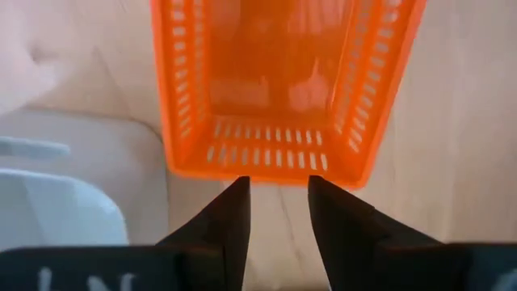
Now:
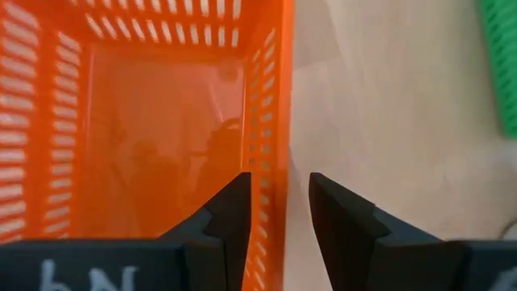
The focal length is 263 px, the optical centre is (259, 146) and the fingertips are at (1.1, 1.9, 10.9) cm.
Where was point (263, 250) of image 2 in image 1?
[361, 126]
